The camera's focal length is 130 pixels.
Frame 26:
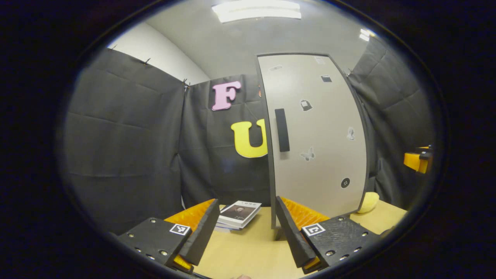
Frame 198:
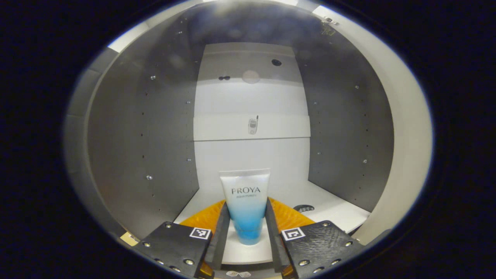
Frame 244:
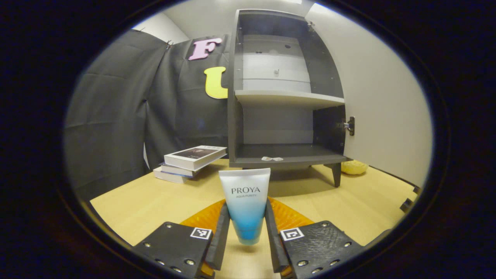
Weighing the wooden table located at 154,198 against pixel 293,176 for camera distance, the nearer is the wooden table located at 154,198.
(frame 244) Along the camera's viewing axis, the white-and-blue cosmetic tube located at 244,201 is 0.110 m out.
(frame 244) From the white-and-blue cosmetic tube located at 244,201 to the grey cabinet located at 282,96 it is 0.301 m.
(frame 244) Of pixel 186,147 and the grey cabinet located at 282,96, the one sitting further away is pixel 186,147.
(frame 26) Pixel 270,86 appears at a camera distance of 0.420 m.
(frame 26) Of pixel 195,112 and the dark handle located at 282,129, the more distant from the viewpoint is pixel 195,112.
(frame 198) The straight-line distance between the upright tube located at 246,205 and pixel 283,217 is 0.040 m.
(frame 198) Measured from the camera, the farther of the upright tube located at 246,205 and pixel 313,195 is pixel 313,195.
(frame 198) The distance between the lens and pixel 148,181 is 0.127 m.
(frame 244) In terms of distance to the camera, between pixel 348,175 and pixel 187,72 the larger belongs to pixel 187,72.
